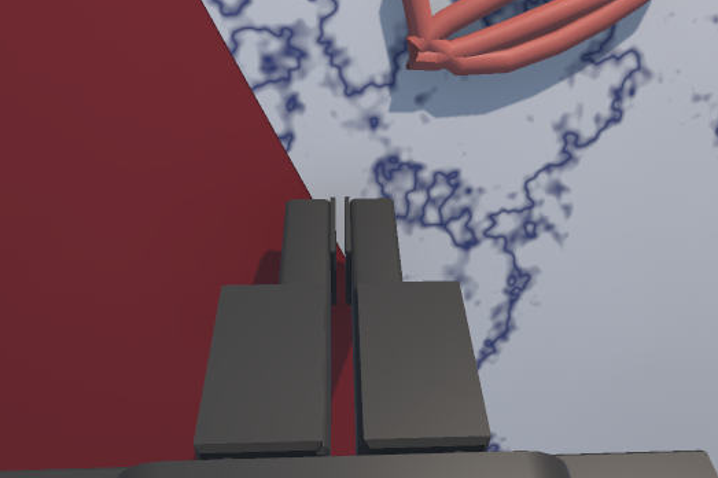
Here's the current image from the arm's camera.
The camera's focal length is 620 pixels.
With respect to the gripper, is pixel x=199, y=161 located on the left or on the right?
Left.
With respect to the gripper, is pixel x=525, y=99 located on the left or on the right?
Right.
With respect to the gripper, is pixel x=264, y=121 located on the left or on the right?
Left.
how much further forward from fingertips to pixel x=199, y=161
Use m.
0.008 meters.
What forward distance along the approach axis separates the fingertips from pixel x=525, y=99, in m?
0.021 meters.
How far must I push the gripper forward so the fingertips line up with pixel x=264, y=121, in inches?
0.5 inches.
